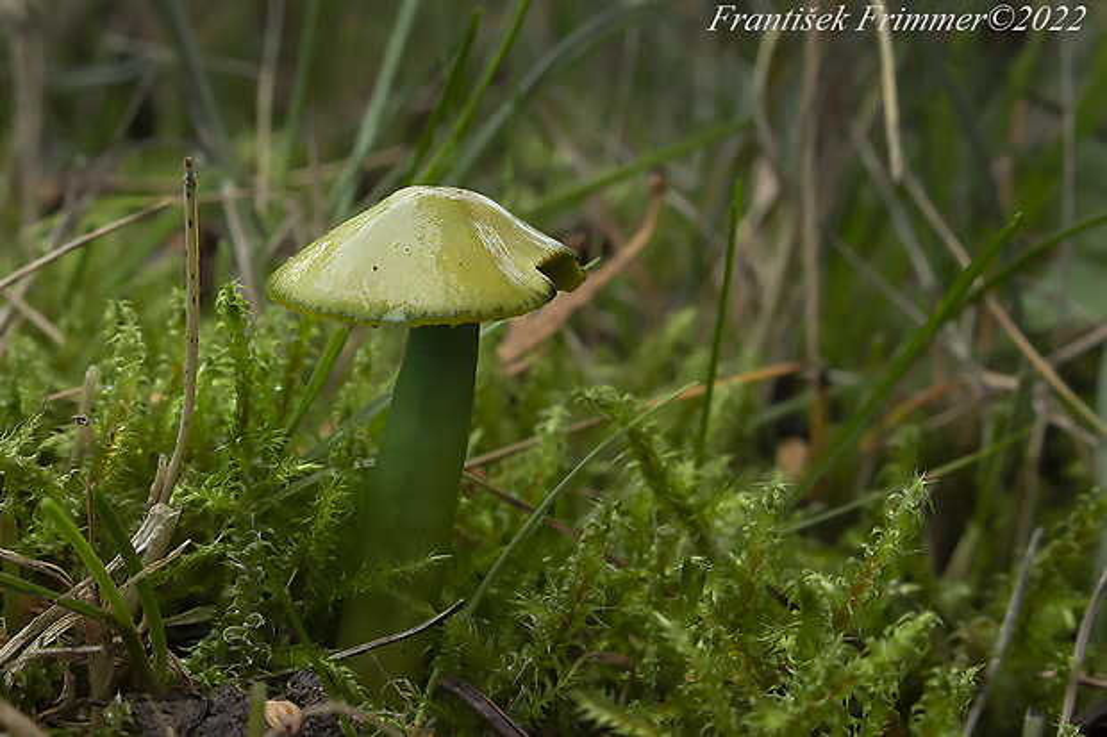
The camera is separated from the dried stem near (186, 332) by 13.3 cm.
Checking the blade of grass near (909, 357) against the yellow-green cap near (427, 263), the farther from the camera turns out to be the blade of grass.
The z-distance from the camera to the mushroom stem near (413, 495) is 13.2 cm.
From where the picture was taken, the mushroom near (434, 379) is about 12.8 cm away.
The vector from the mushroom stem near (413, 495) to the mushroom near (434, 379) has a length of 1.3 cm.
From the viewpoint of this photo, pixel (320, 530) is 13.6 cm away.
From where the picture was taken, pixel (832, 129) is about 22.4 cm away.
